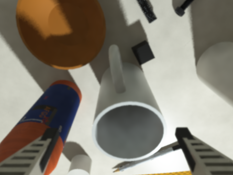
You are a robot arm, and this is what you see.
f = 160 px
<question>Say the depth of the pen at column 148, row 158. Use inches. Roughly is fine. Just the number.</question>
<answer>12</answer>
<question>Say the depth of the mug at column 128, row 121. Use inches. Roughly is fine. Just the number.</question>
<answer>8</answer>
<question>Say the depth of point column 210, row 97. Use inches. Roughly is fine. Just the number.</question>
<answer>10</answer>
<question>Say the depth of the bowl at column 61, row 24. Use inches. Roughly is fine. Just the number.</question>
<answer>8</answer>
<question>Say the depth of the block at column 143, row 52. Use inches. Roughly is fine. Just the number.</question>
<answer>8</answer>
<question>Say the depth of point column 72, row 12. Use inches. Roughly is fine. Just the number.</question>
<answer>8</answer>
